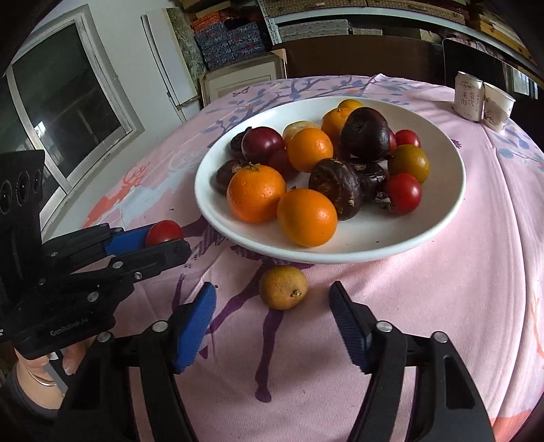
[request] What is the distance between the camera and the spot at pixel column 280, row 155, in centimeters?
[reply] Around 17.4cm.
[request] The spot at pixel column 355, row 220 vs the spot at pixel column 126, row 130, which is nearer the lens?
[reply] That would be the spot at pixel column 355, row 220.
[request] How far away does the spot at pixel column 195, row 381 sit from the point where this was shot, in centimeters?
[reply] Approximately 10.4cm.
[request] Which object has the greater depth, the spot at pixel column 170, row 126 or the spot at pixel column 220, row 149?
[reply] That would be the spot at pixel column 170, row 126.
[request] Determine whether the spot at pixel column 144, row 208 is positioned at a distance of less than 10cm from the camera. Return a boolean.
[reply] False
